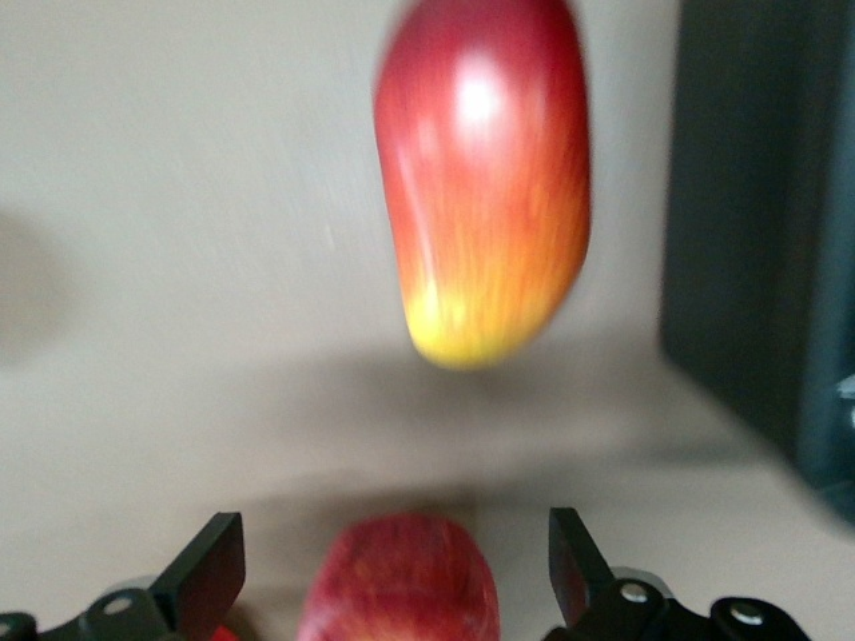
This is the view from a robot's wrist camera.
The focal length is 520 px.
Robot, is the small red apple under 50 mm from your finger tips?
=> yes
